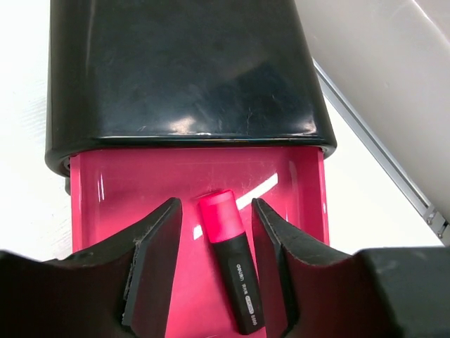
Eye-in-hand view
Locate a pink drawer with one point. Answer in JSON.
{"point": [119, 201]}

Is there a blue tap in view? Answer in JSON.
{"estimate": false}

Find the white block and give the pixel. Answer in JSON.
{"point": null}

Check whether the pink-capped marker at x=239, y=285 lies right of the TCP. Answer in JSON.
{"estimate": true}

